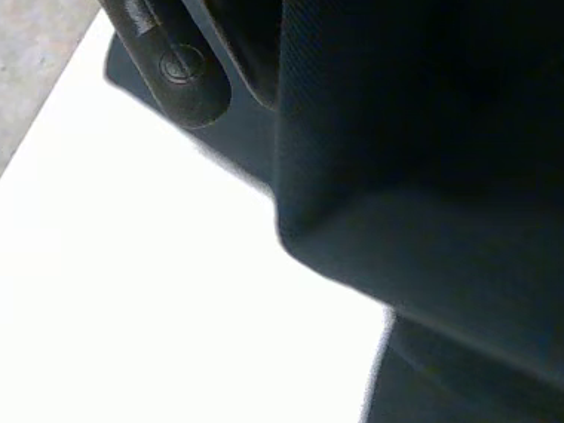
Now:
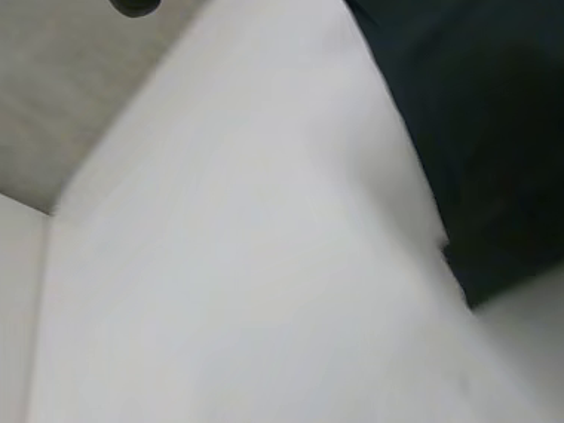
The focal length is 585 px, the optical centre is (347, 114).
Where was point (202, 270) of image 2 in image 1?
out of view
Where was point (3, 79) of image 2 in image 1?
out of view
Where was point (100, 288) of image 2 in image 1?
out of view
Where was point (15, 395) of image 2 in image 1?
out of view
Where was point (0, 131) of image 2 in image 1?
out of view
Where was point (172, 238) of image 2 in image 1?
out of view
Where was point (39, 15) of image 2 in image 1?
out of view
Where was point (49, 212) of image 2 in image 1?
out of view
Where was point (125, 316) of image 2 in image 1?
out of view
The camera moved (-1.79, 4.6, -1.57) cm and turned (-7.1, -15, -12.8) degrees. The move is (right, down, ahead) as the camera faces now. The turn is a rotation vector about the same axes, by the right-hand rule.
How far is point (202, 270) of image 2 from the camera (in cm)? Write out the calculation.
Same point in image 1: out of view, so can't triangulate
Estimated depth ≈ 37.9 cm
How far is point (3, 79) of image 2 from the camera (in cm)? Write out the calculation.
Same point in image 1: out of view, so can't triangulate
Estimated depth ≈ 63.1 cm
